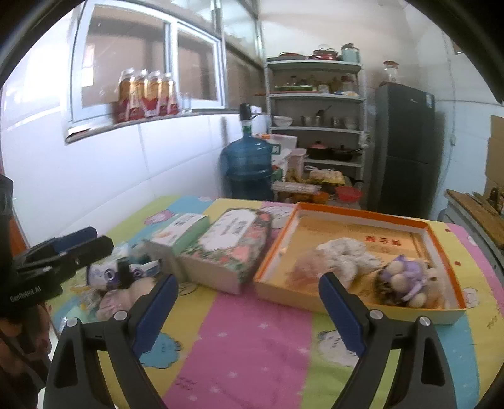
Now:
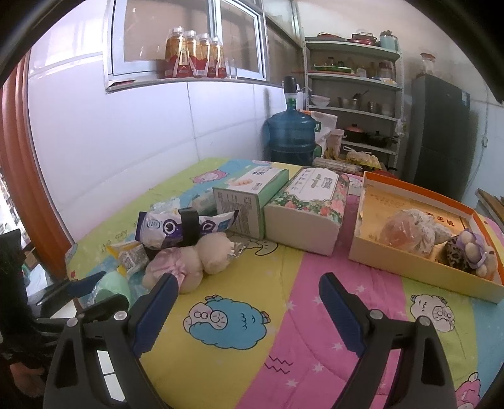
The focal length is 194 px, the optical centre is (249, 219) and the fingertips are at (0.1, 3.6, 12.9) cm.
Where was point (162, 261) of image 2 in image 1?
[107, 300]
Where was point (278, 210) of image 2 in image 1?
[187, 259]
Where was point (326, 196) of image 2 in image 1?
[231, 243]
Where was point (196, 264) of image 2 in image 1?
[129, 303]
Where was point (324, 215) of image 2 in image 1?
[223, 263]
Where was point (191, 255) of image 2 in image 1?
[125, 296]
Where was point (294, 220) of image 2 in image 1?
[200, 268]
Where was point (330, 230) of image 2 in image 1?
[230, 276]
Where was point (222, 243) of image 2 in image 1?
[147, 286]
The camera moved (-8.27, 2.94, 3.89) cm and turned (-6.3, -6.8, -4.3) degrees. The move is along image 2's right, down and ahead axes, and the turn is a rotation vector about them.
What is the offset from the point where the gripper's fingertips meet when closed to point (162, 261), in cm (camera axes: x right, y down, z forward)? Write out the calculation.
In image 1: (107, 300)
Lens distortion: too large to triangulate
Estimated depth ≈ 18.4 cm
Right of the camera ≈ -9.1 cm
Down from the camera ≈ 4.4 cm
Offset = (right, down, depth) − fingertips = (-9.1, 4.4, 18.4) − (0.1, 3.6, 12.9) = (-9.2, 0.8, 5.5) cm
Would closing now pinch that exact spot? no
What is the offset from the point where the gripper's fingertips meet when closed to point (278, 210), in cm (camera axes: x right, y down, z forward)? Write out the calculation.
In image 1: (187, 259)
Lens distortion: small
Without the rotation = (187, 259) rotated by (6.3, 6.8, 4.3) degrees = (210, 233)
Parallax in x = 210 − 278 = -68 px
Pixels from centre = 210 − 249 = -39 px
Depth = (focal length × move right − pixels from centre × move ahead) ÷ parallax = (194 × (-8.27) − (-39) × 3.89) ÷ (-68) = (-1604.38 − (-151.71)) ÷ (-68) = -1452.67 ÷ (-68) = 21.4 cm
Right of the camera = (x − centre x) × depth ÷ focal length = (278 − 249) × 21.4 ÷ 194 = 3.2 cm
Down from the camera = (y − centre y) × depth ÷ focal length = (210 − 219) × 21.4 ÷ 194 = -1.0 cm
Offset = (right, down, depth) − fingertips = (3.2, -1.0, 21.4) − (0.1, 3.6, 12.9) = (3.1, -4.6, 8.5) cm
Would closing now pinch that exact spot? no
